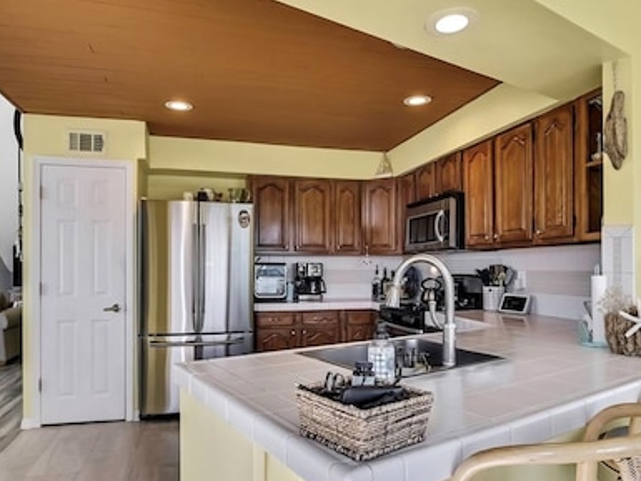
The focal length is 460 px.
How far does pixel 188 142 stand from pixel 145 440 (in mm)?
2535

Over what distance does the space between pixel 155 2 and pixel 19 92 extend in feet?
5.57

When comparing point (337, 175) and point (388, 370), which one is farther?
point (337, 175)

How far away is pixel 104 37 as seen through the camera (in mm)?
2356

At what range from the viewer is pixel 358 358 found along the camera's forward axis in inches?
70.5

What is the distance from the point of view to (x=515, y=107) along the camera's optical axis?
9.39 ft

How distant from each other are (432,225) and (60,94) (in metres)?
2.86

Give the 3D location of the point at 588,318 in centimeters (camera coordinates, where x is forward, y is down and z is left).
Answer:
(198, 34, -115)

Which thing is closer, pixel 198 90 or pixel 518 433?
pixel 518 433

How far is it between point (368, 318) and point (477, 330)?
190cm

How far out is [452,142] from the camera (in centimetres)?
357

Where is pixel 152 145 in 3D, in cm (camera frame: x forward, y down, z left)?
(418, -84, 150)

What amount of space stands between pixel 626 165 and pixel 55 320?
3.89m

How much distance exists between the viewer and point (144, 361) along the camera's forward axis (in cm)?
373

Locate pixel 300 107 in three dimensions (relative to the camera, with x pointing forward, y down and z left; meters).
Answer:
(3.40, -0.95, 0.15)

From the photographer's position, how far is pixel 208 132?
13.3 feet

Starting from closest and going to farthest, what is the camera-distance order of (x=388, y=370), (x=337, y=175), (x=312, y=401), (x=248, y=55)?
1. (x=312, y=401)
2. (x=388, y=370)
3. (x=248, y=55)
4. (x=337, y=175)

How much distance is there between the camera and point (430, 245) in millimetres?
3804

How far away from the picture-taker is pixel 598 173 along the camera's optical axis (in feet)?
7.93

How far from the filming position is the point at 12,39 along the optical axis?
2.37 meters

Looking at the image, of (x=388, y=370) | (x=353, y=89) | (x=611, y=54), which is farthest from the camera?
(x=353, y=89)

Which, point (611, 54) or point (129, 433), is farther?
point (129, 433)

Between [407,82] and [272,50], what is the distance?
0.89 m
